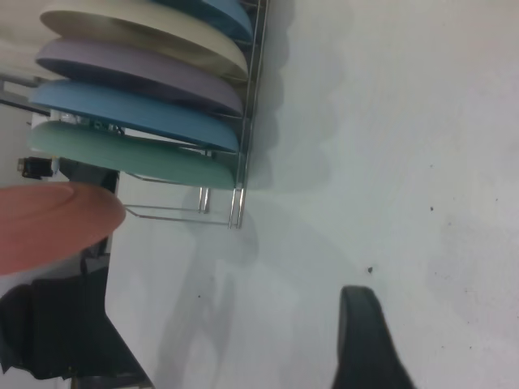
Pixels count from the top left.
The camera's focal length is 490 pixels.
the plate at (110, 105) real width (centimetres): 2.6
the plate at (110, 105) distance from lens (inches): 14.5
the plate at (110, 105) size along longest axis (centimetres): 16.4
